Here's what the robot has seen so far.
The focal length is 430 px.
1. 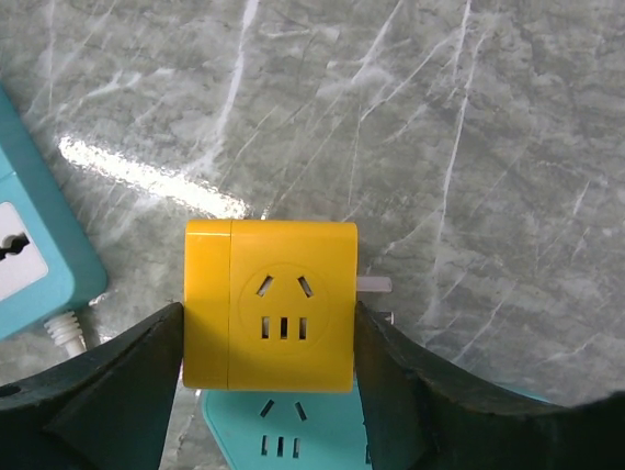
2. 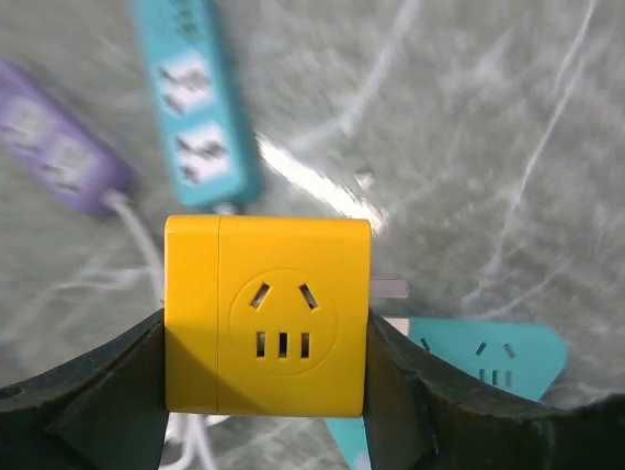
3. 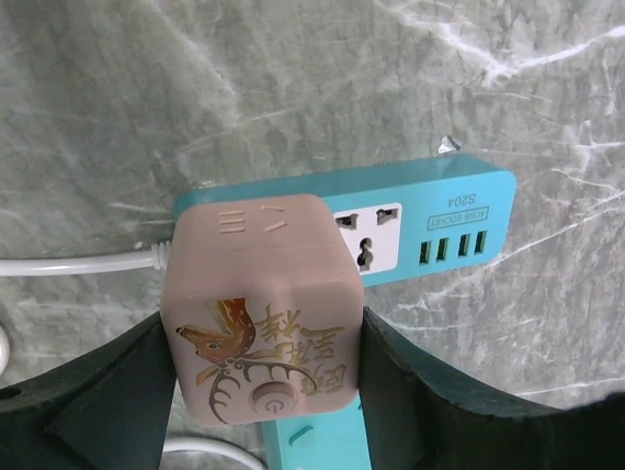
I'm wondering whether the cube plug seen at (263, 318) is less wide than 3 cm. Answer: Nope
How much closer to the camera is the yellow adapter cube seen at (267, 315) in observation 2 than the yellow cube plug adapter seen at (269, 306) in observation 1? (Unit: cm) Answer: 2.0 cm
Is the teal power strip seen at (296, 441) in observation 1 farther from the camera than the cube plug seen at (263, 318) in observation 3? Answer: Yep
